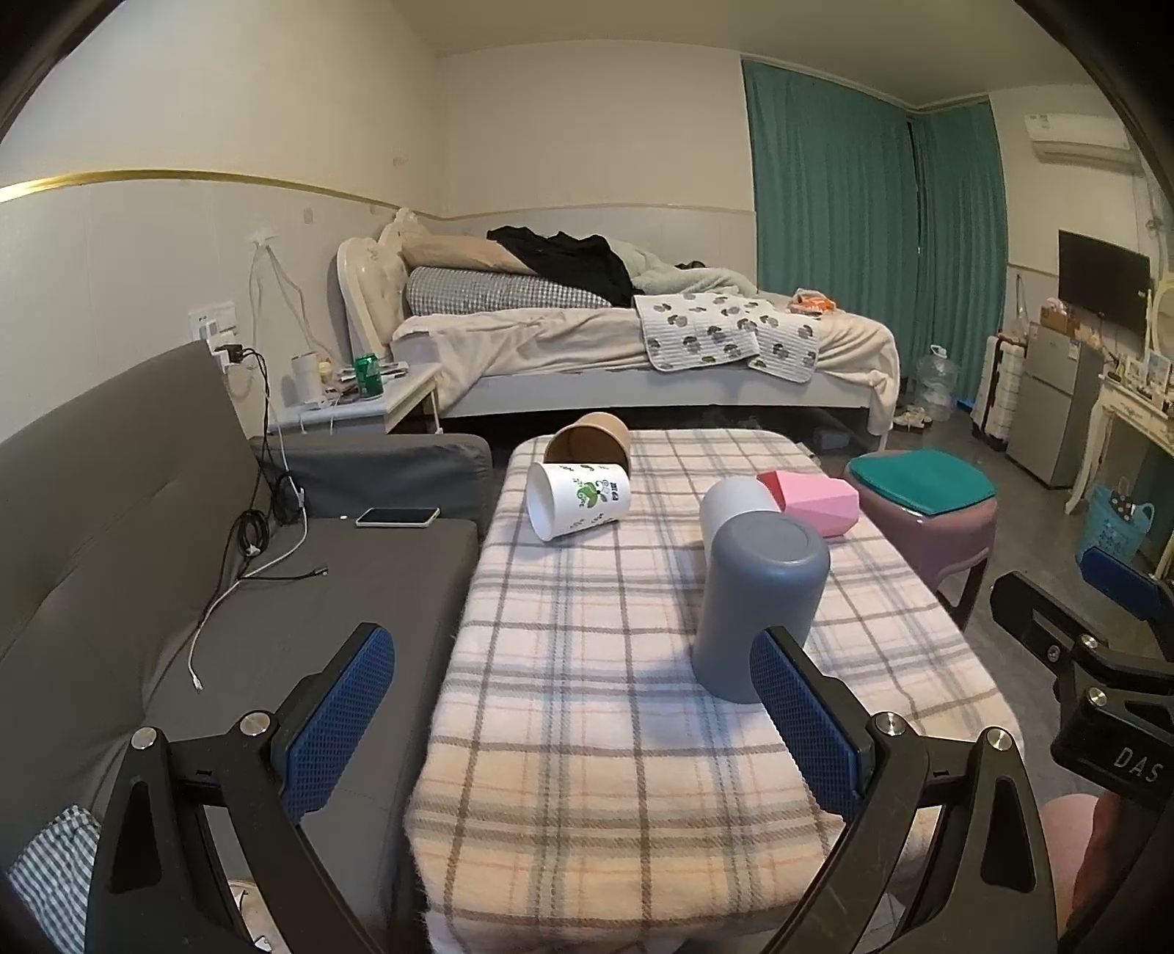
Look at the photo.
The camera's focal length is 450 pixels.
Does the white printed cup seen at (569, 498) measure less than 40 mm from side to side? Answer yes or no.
No
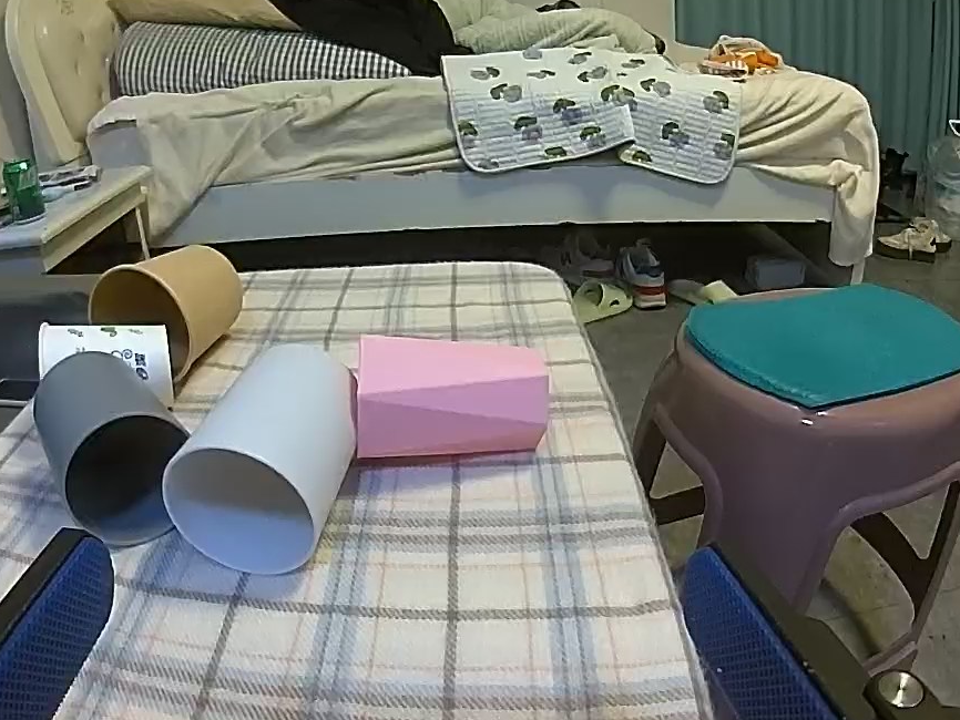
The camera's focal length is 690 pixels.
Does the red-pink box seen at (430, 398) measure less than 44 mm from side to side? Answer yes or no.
No
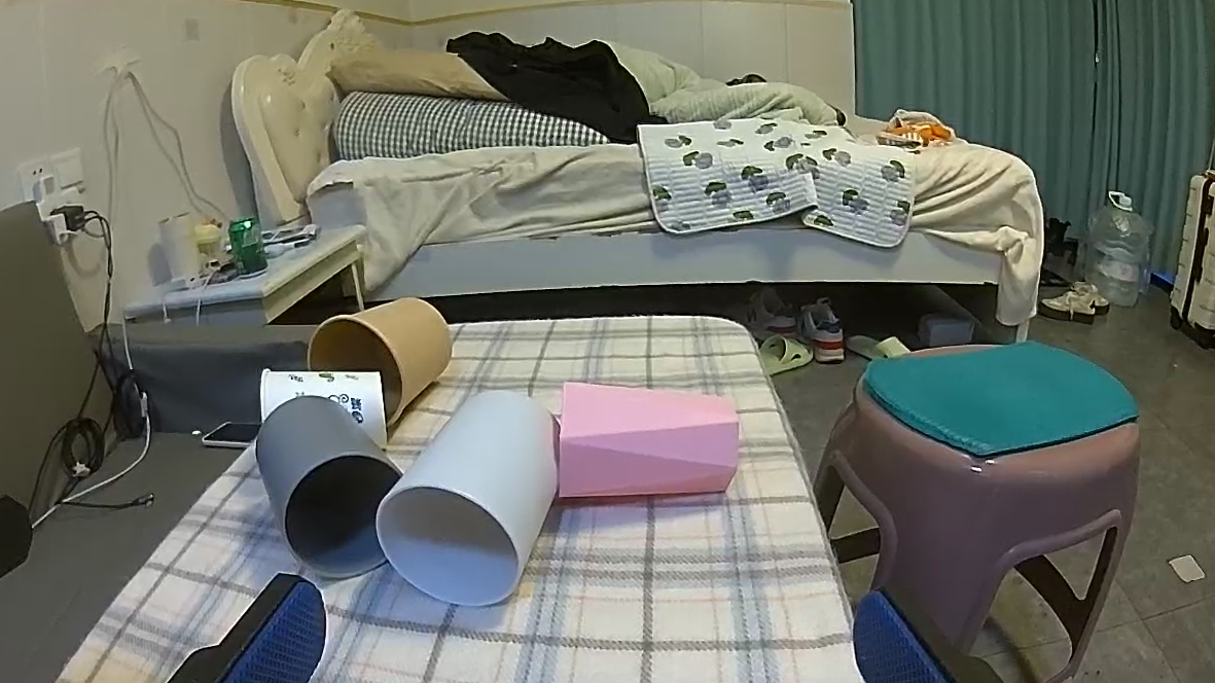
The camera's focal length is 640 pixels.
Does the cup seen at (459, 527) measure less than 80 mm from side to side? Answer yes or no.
Yes
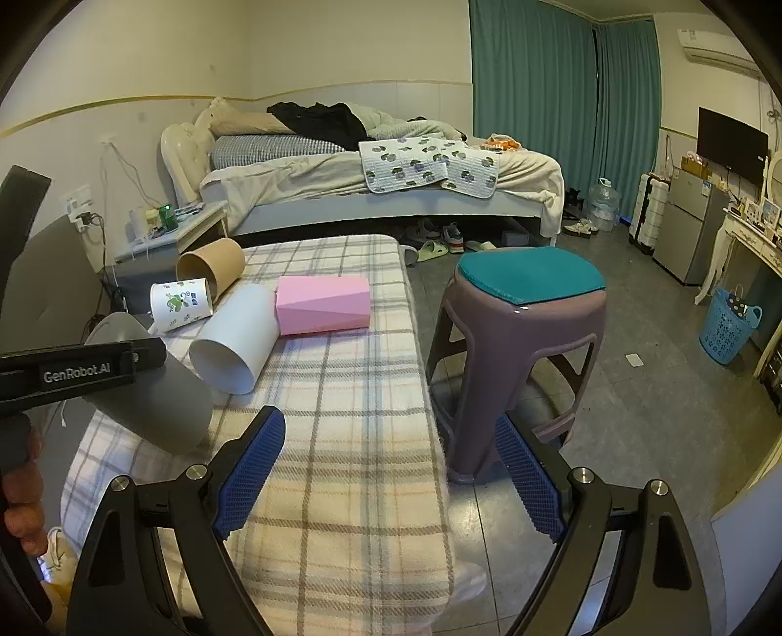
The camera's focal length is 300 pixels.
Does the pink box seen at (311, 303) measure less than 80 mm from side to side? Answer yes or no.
Yes
